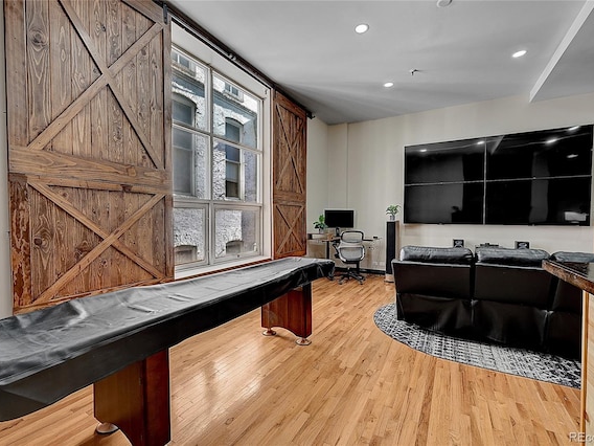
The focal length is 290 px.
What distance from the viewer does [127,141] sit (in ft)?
8.47

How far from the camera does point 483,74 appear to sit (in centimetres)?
406

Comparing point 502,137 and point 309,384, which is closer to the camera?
point 309,384

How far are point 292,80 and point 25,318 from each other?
4183 millimetres

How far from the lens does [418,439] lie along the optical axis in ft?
5.02

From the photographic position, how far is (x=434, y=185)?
5.35 metres

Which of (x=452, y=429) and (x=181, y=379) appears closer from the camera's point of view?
(x=452, y=429)

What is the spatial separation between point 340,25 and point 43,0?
252 cm

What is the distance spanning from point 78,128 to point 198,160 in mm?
1410

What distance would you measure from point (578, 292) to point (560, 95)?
3.87 meters

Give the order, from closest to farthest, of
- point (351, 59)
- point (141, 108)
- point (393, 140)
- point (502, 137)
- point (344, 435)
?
point (344, 435) < point (141, 108) < point (351, 59) < point (502, 137) < point (393, 140)

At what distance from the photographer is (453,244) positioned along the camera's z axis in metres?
5.24

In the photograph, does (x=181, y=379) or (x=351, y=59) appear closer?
(x=181, y=379)

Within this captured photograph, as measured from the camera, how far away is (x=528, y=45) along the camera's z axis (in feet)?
10.9

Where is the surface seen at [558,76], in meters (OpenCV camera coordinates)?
(3.56, -1.98, 3.80)

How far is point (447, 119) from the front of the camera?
5.34 meters

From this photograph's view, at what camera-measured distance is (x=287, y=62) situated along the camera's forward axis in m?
3.83

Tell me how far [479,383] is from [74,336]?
2.45 m

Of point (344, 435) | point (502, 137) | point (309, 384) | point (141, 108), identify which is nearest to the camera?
point (344, 435)

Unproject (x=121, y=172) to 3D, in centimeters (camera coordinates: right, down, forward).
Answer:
(-154, -45, 253)

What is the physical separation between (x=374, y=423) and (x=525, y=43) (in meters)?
4.25

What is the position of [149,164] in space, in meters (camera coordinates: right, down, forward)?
(-1.42, -0.56, 2.78)

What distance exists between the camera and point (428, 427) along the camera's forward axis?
1613 mm
